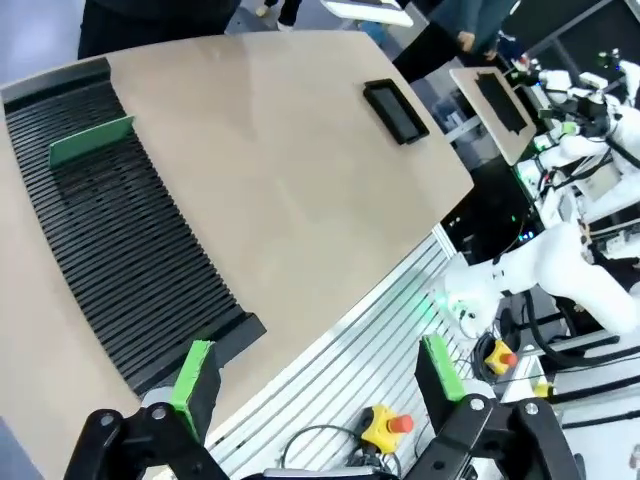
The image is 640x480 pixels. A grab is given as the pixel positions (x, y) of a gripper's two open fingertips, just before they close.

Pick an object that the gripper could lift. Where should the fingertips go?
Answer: [[84, 160], [93, 125]]

